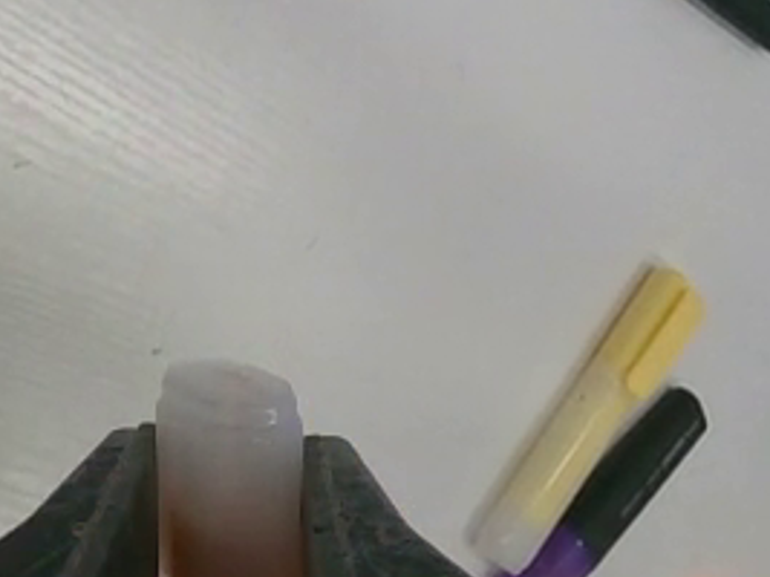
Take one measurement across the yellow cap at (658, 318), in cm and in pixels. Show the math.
True span: about 4.2 cm
Opposite edges: (620, 379), (685, 277)
Span in pixels = sqrt((685 - 620)^2 + (379 - 277)^2) = 121 px
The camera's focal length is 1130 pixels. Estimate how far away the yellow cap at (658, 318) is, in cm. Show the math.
Depth = focal length * true span / span in pixels = 1130 * 4.2 / 121 = 39.2 cm
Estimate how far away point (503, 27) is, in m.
0.32
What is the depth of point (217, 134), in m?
0.28
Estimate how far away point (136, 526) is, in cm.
12.6
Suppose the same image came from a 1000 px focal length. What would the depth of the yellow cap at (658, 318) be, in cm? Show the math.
Depth = focal length * true span / span in pixels = 1000 * 4.2 / 121 = 34.7 cm
